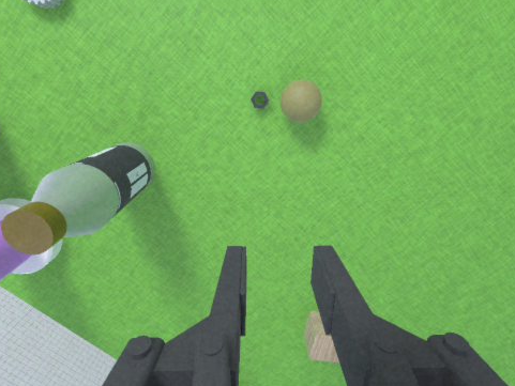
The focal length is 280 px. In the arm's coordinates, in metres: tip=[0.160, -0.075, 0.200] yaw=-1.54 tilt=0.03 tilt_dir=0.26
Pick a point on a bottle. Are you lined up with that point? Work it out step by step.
Bottle: at (79, 198)
Going straight down, the gripper lands at: (262, 147)
Error right in the image ≈ -0.129 m
Error up in the image ≈ -0.011 m
Image right, in the arm's axes = (cos(yaw), sin(yaw)) = (cos(-1.54), sin(-1.54)) = (0.031, -1.000)
Image up, in the arm's axes = (-sin(yaw), cos(yaw)) = (1.000, 0.031)
Move = error right · image right + error up · image up = -0.129 · (0.031, -1.000) + (-0.011) · (1.000, 0.031) = (-0.015, 0.129) m
Goal = tip + move = (0.160, -0.075) + (-0.015, 0.129) = (0.145, 0.054) m
Length of the move = √((-0.015)² + 0.129²) = 0.130 m
Lined up (within 0.02 m)? 0.130 ≥ 0.02, so no
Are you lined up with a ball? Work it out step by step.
Ball: at (301, 101)
Going straight down, the gripper lands at: (262, 147)
Error right in the image ≈ 0.034 m
Error up in the image ≈ 0.050 m
Image right, in the arm's axes = (cos(yaw), sin(yaw)) = (cos(-1.54), sin(-1.54)) = (0.031, -1.000)
Image up, in the arm's axes = (-sin(yaw), cos(yaw)) = (1.000, 0.031)
Move = error right · image right + error up · image up = 0.034 · (0.031, -1.000) + 0.050 · (1.000, 0.031) = (0.051, -0.032) m
Goal = tip + move = (0.160, -0.075) + (0.051, -0.032) = (0.211, -0.107) m
Length of the move = √(0.051² + (-0.032)²) = 0.060 m
Lined up (within 0.02 m)? 0.060 ≥ 0.02, so no
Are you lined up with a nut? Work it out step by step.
Nut: at (266, 99)
Going straight down, the gripper lands at: (262, 147)
Error right in the image ≈ 0.003 m
Error up in the image ≈ 0.050 m
Image right, in the arm's axes = (cos(yaw), sin(yaw)) = (cos(-1.54), sin(-1.54)) = (0.031, -1.000)
Image up, in the arm's axes = (-sin(yaw), cos(yaw)) = (1.000, 0.031)
Move = error right · image right + error up · image up = 0.003 · (0.031, -1.000) + 0.050 · (1.000, 0.031) = (0.050, -0.001) m
Goal = tip + move = (0.160, -0.075) + (0.050, -0.001) = (0.210, -0.076) m
Length of the move = √(0.050² + (-0.001)²) = 0.050 m
Lined up (within 0.02 m)? 0.050 ≥ 0.02, so no
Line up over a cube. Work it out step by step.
Cube: at (318, 340)
Going straight down, the gripper lands at: (262, 147)
Error right in the image ≈ 0.068 m
Error up in the image ≈ -0.229 m
Image right, in the arm's axes = (cos(yaw), sin(yaw)) = (cos(-1.54), sin(-1.54)) = (0.031, -1.000)
Image up, in the arm's axes = (-sin(yaw), cos(yaw)) = (1.000, 0.031)
Move = error right · image right + error up · image up = 0.068 · (0.031, -1.000) + (-0.229) · (1.000, 0.031) = (-0.227, -0.075) m
Goal = tip + move = (0.160, -0.075) + (-0.227, -0.075) = (-0.067, -0.150) m
Length of the move = √((-0.227)² + (-0.075)²) = 0.239 m
Lined up already (within 0.02 m)? 0.239 ≥ 0.02, so no
